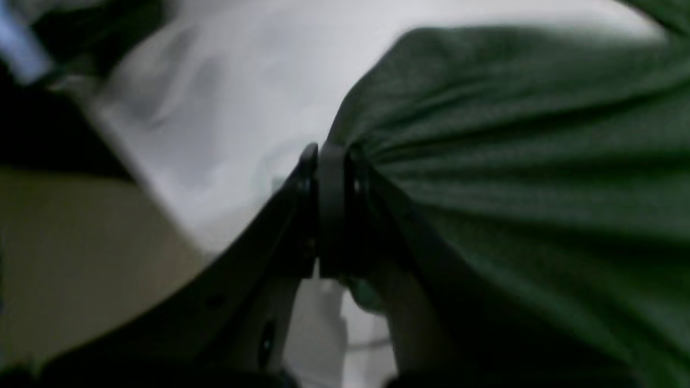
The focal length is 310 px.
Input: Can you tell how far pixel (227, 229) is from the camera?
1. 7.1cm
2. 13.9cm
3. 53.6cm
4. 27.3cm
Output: 4
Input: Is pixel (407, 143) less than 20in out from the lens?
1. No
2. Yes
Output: 2
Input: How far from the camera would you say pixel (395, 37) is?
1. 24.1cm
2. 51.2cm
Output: 1
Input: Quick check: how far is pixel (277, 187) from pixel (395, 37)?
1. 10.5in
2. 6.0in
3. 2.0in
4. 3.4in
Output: 2
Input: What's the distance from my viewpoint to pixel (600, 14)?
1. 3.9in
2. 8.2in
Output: 2
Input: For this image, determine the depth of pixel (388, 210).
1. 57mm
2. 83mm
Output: 2
